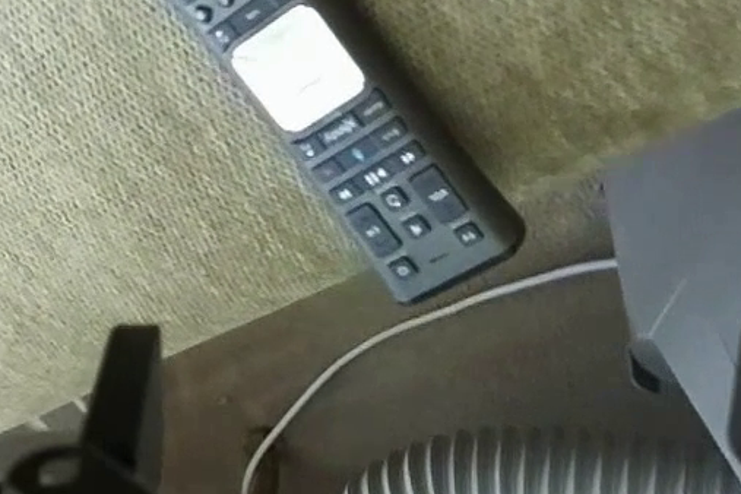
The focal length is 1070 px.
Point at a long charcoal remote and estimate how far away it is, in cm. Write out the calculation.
Pixel: (295, 66)
Edge pixels: (238, 82), (351, 2)
Span in the image = sqrt((351 - 238)^2 + (82 - 2)^2) = 138 px
Actual span ≈ 4.3 cm
Depth = focal length * actual span / span in the image = 1070 * 4.3 / 138 = 33.3 cm
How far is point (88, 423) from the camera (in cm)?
12.7
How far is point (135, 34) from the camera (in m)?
0.367
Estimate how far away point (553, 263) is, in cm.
118.2
